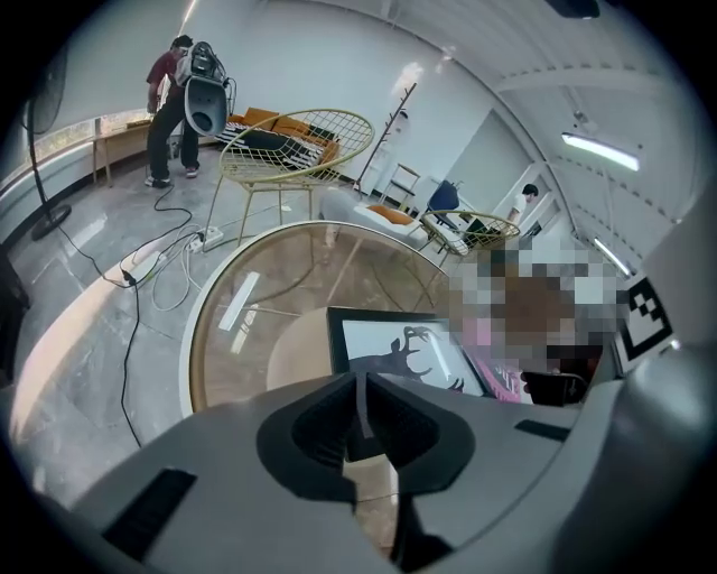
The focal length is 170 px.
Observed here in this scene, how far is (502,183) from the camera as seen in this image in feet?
8.063

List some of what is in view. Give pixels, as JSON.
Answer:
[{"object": "worktop", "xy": [199, 335]}]

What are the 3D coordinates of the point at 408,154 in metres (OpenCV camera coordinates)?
(0.743, -2.187, 2.254)

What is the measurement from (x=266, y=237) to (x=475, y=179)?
3.737 m

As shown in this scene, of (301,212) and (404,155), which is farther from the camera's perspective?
(404,155)

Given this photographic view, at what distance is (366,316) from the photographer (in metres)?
0.212

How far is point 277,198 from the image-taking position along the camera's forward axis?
1252 mm

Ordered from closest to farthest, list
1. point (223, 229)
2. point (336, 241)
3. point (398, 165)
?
point (336, 241) < point (223, 229) < point (398, 165)

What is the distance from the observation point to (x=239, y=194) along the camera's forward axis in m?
1.077

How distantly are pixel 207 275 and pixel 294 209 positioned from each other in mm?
899

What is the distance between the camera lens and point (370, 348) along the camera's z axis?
184 mm

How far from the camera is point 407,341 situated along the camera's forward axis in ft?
0.683

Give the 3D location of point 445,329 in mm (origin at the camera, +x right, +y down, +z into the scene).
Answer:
(131, 62, 249)

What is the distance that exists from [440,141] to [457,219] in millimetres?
1335

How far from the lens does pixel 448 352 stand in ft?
0.715

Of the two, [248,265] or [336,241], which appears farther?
[336,241]

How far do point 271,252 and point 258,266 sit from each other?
0.039m

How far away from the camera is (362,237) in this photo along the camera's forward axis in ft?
1.438
